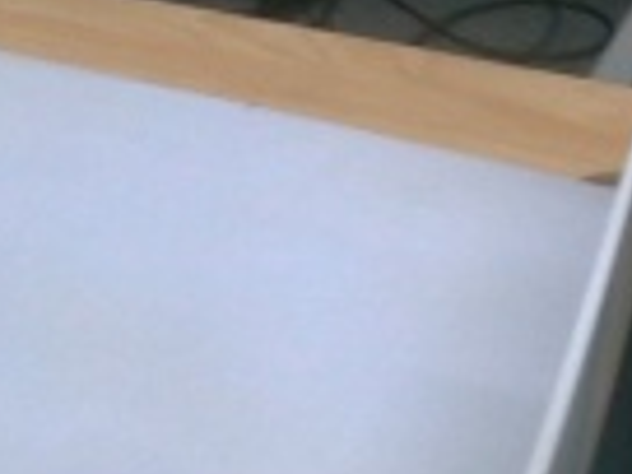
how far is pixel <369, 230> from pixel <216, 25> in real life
approx. 20.1 centimetres
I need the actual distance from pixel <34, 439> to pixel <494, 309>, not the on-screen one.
approx. 14.7 centimetres
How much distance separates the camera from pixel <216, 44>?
approx. 50.0 centimetres
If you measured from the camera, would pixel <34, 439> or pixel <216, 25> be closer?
pixel <34, 439>
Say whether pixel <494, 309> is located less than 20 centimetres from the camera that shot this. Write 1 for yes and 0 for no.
0
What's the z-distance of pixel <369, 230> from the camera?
approx. 35.4 centimetres
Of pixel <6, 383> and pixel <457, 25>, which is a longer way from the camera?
pixel <457, 25>
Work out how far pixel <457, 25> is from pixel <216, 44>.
approx. 125.3 centimetres
